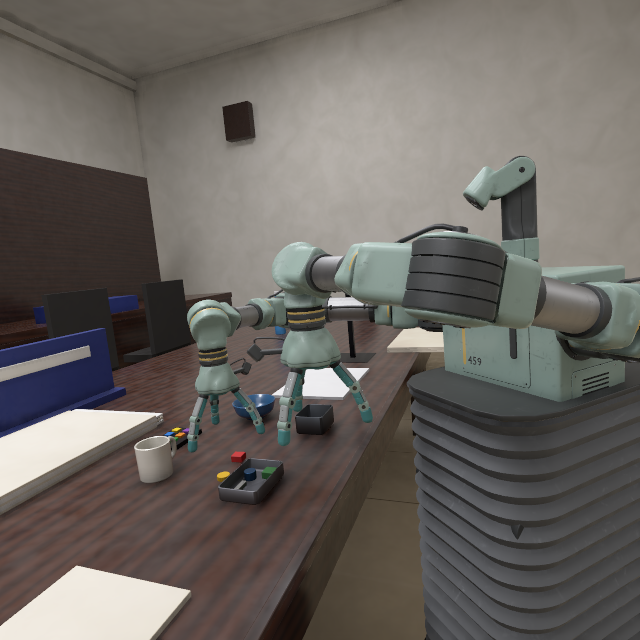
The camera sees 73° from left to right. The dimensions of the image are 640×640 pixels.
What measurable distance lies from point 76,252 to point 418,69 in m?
4.36

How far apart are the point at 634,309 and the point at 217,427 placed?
1.06 metres

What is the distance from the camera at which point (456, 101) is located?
5134 mm

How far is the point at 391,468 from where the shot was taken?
2.53m

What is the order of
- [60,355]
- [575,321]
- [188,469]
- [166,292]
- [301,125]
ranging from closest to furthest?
1. [575,321]
2. [188,469]
3. [60,355]
4. [166,292]
5. [301,125]

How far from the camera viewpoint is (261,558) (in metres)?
0.68

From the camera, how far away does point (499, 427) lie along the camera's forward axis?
2.196 feet

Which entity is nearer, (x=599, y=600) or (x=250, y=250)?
(x=599, y=600)

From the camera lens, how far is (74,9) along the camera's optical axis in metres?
4.78

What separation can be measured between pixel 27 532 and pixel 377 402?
920 mm

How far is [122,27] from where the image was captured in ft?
17.07

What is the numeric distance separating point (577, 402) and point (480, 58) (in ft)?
18.07

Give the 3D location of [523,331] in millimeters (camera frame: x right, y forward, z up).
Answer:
(343, 732, -19)

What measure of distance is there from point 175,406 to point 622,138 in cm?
537.7

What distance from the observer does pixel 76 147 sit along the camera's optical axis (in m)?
5.64

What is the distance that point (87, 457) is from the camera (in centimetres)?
107.7

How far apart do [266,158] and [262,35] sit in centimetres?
151.4

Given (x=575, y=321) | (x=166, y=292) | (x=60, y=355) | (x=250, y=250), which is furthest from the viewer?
(x=250, y=250)

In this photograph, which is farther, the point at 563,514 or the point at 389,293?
the point at 563,514

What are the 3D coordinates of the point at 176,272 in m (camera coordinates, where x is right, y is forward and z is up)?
(-2.274, 6.875, 0.753)

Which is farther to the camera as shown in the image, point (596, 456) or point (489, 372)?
point (489, 372)

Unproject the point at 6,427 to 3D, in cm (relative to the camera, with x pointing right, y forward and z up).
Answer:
(-95.3, 131.8, -32.7)

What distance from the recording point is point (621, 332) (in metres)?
0.53
